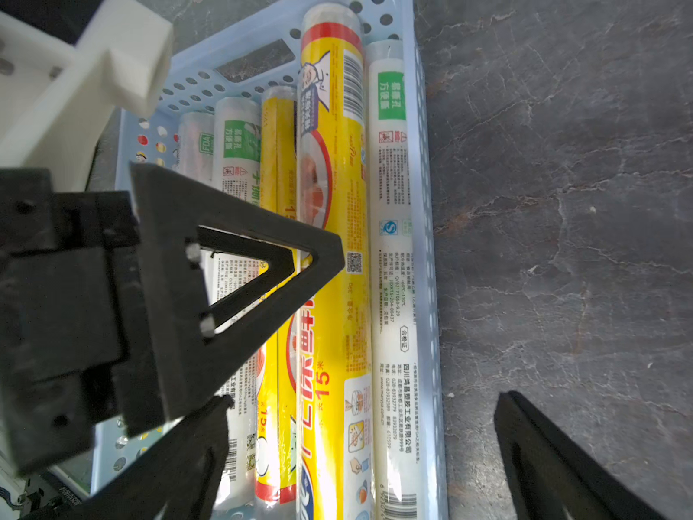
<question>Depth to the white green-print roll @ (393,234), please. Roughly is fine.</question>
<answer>Around 18 cm</answer>
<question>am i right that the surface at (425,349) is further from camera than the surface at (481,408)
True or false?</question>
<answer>False</answer>
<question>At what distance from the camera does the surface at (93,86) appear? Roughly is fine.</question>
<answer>Around 10 cm</answer>
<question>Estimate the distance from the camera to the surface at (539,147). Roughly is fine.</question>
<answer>Around 19 cm</answer>
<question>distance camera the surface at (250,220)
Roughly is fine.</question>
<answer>Around 11 cm</answer>
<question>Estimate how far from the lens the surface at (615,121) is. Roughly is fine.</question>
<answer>Around 17 cm</answer>
